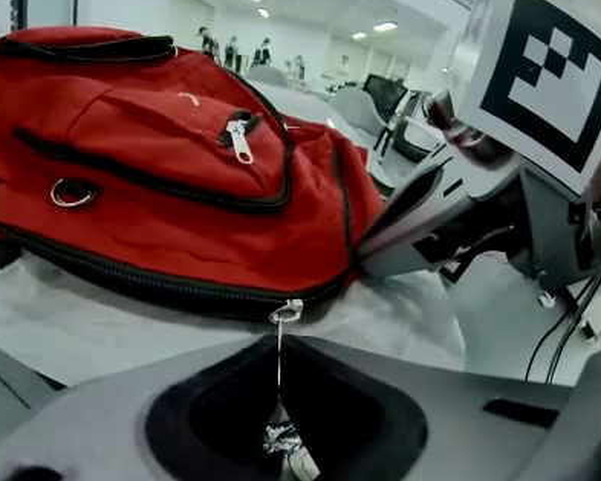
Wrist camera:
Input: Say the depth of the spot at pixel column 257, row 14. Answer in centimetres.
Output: Depth: 308.8 centimetres.
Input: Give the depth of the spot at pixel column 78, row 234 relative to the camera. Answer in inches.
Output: Approximately 3.9 inches.
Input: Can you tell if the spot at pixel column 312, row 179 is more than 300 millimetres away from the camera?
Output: No.
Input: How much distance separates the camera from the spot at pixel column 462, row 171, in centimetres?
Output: The depth is 11.5 centimetres.
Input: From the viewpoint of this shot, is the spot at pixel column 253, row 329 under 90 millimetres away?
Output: No.
